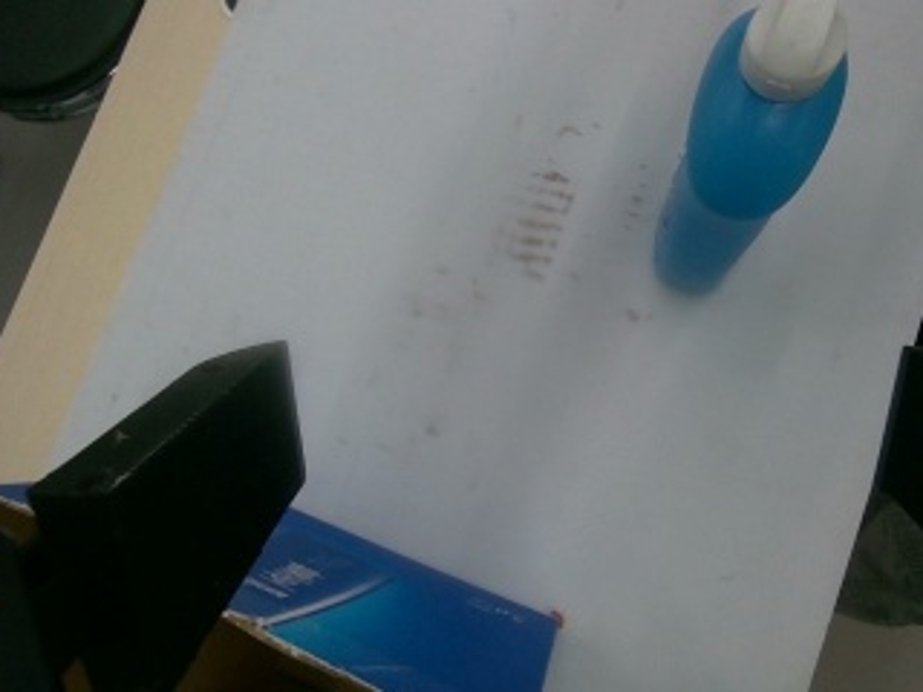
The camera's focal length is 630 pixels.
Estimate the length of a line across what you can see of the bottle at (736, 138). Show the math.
Physical span ≈ 4.7 cm
Edges: (690, 123), (810, 164)
Apparent span = √((810 - 690)² + (164 - 123)²) = 127 px
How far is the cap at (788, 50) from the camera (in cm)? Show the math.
Physical span ≈ 3.2 cm
Edges: (742, 50), (843, 50)
Apparent span = 843 - 742 = 101 px
Depth = focal length × physical span / apparent span = 630 × 3.2 / 101 = 20.0 cm
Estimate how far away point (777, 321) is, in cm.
38.1
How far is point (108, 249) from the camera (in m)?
0.452
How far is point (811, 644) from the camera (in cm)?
35.6
